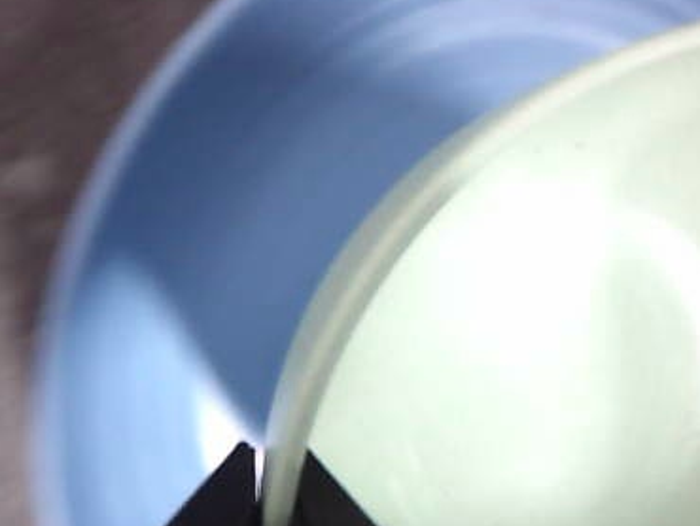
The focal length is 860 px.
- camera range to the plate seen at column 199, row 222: 16 centimetres
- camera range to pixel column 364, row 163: 17 centimetres
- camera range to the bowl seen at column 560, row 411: 17 centimetres
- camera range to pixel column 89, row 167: 16 centimetres
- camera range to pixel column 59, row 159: 16 centimetres
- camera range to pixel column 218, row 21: 15 centimetres
